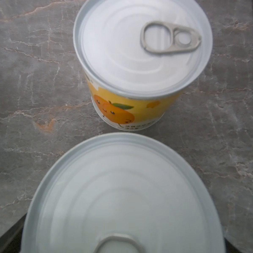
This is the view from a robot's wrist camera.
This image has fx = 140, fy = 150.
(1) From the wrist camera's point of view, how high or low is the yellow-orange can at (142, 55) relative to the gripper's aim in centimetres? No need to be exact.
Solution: up: 8 cm
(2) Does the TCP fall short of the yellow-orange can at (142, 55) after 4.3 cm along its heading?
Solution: no
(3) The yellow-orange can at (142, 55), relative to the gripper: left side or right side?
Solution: right
